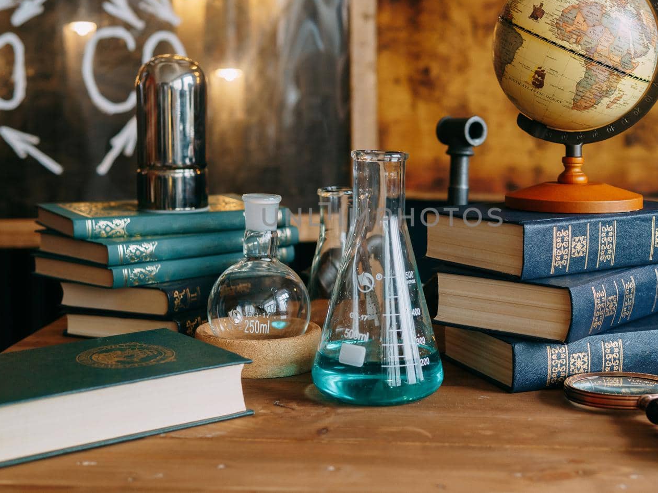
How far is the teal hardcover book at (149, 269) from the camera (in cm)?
95.8
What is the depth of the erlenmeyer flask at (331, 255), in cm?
101.2
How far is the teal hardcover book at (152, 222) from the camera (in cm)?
98.0
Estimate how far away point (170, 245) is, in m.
0.955
